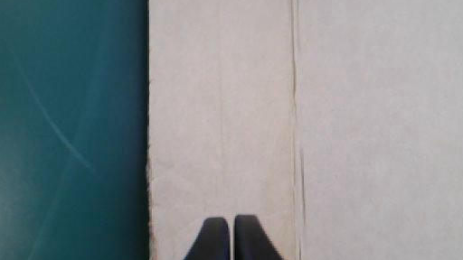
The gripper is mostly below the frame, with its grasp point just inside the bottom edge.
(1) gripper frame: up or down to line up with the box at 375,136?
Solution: Down
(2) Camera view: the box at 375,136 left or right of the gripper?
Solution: Right
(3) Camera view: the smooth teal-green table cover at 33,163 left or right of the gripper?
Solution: Left
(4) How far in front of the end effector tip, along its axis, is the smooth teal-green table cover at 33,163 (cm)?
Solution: 14.2 centimetres
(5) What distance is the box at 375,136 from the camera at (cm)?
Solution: 30.6 centimetres
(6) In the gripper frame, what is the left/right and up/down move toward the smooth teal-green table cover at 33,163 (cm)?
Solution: Left: 11.5 centimetres, down: 4.0 centimetres
